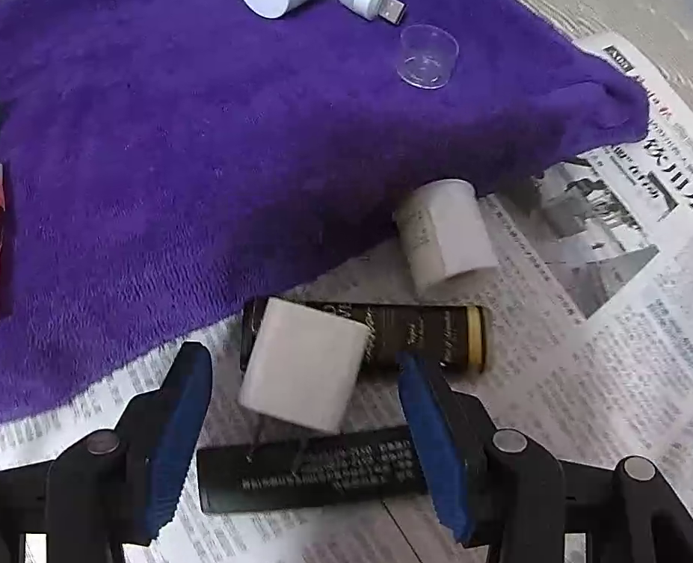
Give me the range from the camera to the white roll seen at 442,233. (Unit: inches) 5.4 in
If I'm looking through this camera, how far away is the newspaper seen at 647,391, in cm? 14.6 cm
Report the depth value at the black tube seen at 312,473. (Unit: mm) 119 mm
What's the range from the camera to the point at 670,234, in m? 0.179 m
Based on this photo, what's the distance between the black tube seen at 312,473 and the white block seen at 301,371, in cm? 3.3 cm
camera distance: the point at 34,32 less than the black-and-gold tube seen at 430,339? No
